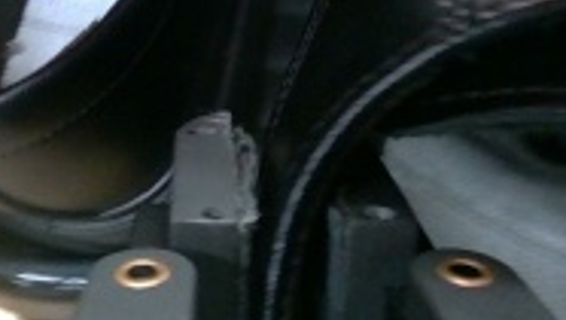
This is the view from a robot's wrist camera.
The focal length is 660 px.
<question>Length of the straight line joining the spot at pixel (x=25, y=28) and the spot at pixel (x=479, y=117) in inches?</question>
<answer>5.4 inches.</answer>
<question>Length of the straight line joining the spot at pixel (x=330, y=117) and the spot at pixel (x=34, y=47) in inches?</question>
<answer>4.7 inches.</answer>
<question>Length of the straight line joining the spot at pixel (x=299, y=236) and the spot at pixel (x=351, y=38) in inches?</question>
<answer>1.1 inches.</answer>
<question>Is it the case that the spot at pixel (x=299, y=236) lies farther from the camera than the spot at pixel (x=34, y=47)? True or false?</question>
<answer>False.</answer>
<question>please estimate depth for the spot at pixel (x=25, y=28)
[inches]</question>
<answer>7.0 inches.</answer>
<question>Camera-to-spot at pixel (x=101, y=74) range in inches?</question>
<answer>4.8 inches.</answer>
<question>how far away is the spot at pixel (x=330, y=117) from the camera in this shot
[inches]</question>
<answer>3.3 inches.</answer>
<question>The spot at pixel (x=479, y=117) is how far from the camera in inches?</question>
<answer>3.3 inches.</answer>
